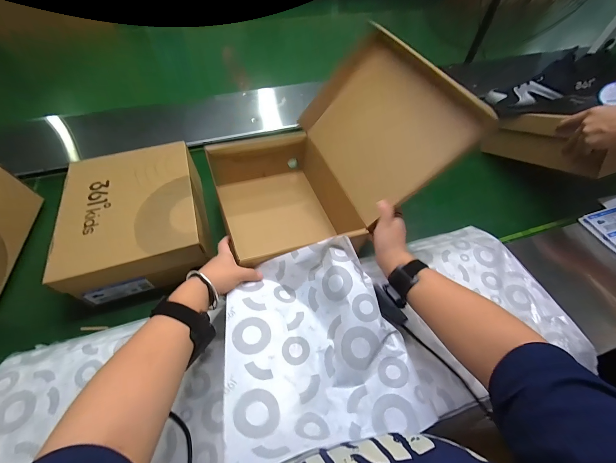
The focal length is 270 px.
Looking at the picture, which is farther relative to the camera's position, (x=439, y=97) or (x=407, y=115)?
(x=407, y=115)

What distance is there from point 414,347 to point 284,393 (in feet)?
0.757

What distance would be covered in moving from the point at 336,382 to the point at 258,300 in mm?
145

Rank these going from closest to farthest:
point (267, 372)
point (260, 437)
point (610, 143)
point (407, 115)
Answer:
point (260, 437) → point (267, 372) → point (407, 115) → point (610, 143)

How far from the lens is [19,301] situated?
0.512 metres

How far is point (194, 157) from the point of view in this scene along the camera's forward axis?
2.121 ft

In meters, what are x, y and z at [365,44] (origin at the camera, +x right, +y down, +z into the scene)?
(0.100, -0.325, 0.467)

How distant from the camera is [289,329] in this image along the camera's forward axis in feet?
1.186

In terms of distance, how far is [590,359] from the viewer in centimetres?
39.7

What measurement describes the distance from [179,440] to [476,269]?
21.36 inches

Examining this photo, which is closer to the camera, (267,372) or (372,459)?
(372,459)

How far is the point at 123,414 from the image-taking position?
227mm

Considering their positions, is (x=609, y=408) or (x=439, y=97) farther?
(x=439, y=97)

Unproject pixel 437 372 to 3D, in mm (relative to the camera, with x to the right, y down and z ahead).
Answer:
(194, 211, 401)

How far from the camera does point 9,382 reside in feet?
1.233

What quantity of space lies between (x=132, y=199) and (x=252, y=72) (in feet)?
5.574

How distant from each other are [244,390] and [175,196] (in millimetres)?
378

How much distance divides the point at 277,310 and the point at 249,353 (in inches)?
2.72

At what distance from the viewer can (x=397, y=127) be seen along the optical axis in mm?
450

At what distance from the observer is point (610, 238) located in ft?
1.863

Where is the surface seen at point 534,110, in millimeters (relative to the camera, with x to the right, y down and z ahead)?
(527, -281, 624)

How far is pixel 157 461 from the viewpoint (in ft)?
1.093

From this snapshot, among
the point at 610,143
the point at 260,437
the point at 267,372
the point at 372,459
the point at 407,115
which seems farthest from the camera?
the point at 610,143
